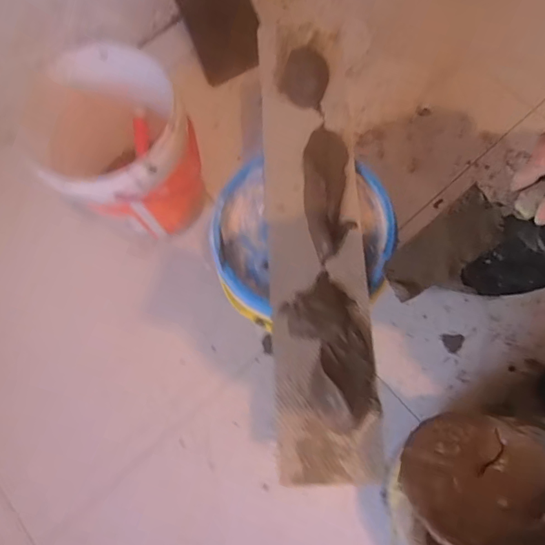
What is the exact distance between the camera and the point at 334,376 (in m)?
0.623

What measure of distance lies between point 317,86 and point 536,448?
0.611 m

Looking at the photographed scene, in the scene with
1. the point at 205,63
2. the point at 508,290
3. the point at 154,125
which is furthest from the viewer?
the point at 205,63

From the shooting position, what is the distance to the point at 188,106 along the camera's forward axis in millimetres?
1135

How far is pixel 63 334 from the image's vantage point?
1097mm

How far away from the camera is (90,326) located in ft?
3.514

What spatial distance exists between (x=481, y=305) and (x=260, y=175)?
23.21 inches

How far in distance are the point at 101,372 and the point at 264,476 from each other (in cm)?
43.8

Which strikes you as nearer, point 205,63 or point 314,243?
point 314,243

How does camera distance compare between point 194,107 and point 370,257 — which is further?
point 194,107

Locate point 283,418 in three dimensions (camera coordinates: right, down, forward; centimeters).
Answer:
(1.6, 20.7, 64.2)

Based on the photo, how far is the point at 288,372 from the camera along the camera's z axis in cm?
66.0

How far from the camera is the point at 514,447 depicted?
49.2cm

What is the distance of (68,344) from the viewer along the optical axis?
1082 mm

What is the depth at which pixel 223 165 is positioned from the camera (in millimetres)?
1164

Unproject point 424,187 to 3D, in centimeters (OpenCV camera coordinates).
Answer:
(37.1, -20.7, 110.2)

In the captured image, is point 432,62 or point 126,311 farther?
point 432,62

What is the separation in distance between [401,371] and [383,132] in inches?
23.21

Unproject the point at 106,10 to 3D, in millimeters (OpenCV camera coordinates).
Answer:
(-411, -649, 1115)

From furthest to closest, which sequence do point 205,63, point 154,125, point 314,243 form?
point 205,63 > point 154,125 > point 314,243

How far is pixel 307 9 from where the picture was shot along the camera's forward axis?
1.277 m

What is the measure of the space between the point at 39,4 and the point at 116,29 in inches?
8.98

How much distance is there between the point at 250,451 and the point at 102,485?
1.102 feet
